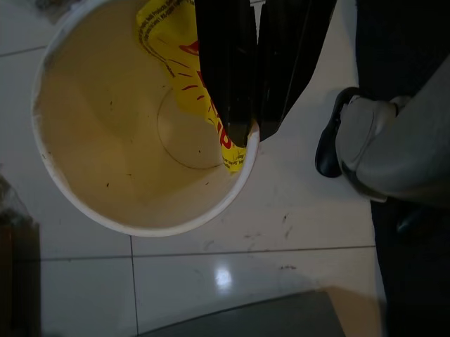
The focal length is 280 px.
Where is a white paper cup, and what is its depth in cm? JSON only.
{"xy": [102, 91], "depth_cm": 12.5}
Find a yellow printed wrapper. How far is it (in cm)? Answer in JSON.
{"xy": [166, 21], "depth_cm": 9.3}
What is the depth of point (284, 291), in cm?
61.2
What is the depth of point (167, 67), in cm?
12.3
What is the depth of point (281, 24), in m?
0.06
